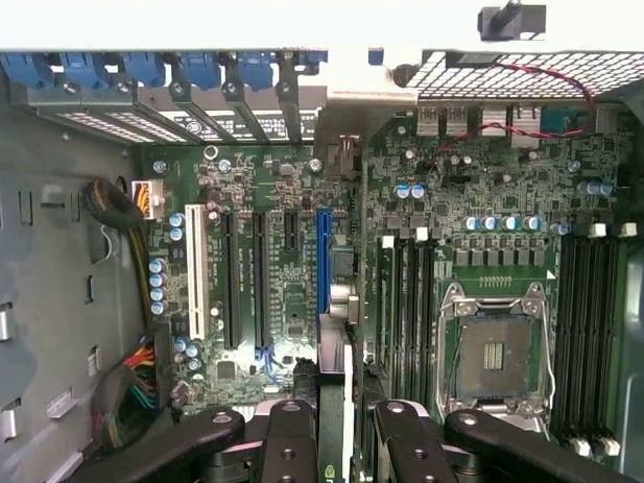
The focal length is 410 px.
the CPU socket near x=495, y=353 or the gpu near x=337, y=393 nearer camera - The gpu.
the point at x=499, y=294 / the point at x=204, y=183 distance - 208 mm.
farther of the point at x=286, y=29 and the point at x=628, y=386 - The point at x=628, y=386.
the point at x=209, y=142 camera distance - 259 mm.
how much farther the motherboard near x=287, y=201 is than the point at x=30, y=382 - 104 mm.
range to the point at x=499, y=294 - 277 mm.
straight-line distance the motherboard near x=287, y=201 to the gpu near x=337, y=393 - 162 mm.
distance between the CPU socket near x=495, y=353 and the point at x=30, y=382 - 265 mm.
